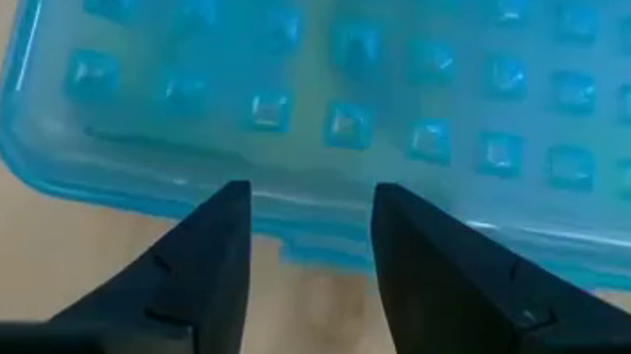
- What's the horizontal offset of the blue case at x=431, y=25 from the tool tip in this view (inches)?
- right by 1.3 inches
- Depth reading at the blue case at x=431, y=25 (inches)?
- 5.7 inches
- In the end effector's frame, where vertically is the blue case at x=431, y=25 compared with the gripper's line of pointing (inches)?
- up by 0.9 inches
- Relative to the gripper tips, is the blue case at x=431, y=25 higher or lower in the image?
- higher
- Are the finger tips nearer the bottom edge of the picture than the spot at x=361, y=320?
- no
